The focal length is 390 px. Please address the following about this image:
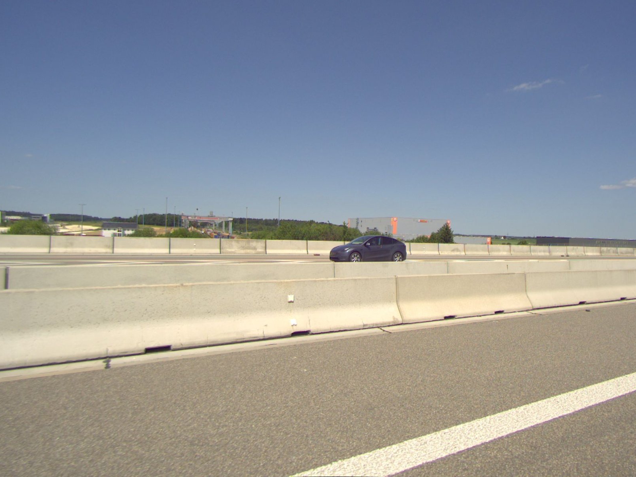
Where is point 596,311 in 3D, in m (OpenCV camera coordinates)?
(6.00, 1.51, 8.13)

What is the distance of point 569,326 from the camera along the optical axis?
6717mm

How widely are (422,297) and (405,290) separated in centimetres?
43

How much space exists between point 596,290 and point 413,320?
6455mm

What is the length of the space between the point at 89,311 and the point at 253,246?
26.3 meters

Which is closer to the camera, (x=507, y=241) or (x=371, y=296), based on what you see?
(x=371, y=296)

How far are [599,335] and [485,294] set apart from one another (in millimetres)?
2366

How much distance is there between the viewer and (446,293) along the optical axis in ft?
25.2

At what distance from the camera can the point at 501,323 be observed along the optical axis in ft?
22.4

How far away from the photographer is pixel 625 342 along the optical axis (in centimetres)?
565

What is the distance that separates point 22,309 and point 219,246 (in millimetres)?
25773

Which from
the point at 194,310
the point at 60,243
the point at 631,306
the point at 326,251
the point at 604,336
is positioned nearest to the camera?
the point at 194,310

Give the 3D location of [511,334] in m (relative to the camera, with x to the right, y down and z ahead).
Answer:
(3.08, 1.46, 6.05)

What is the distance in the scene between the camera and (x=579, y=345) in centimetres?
551

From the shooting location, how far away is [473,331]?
6210mm

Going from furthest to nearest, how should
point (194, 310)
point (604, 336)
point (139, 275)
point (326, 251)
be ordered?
point (326, 251) > point (139, 275) > point (604, 336) > point (194, 310)

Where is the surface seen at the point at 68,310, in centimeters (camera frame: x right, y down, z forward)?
(-296, 82, 481)

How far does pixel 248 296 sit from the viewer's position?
5.83 meters

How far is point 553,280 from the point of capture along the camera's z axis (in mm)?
9410

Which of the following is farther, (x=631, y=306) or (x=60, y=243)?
(x=60, y=243)

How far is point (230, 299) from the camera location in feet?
18.7

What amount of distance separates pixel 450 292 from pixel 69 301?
634 centimetres

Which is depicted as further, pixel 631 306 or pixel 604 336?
pixel 631 306
